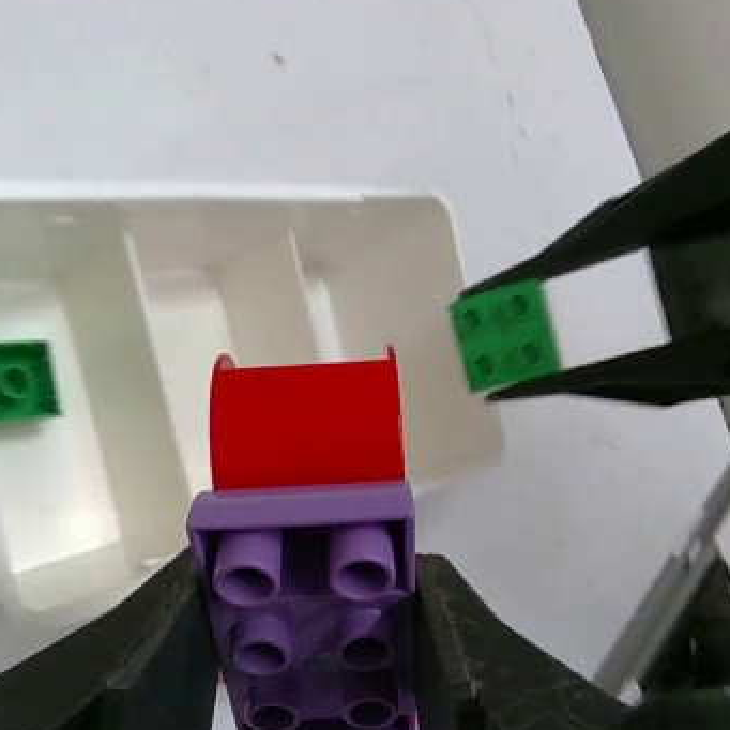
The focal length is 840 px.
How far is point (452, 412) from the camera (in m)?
0.453
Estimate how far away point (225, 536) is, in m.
0.128
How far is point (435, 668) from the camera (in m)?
0.103
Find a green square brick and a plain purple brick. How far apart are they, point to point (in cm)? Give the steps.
Green square brick: pixel (504, 328), depth ≈ 28.0 cm
Plain purple brick: pixel (309, 568), depth ≈ 13.3 cm
Offset across the image ≈ 8.6 cm
Depth offset = 28.0 − 13.3 = 14.7 cm
Total distance = √(offset across the image² + depth offset²) = √(8.6² + 14.7²) = 17.0 cm
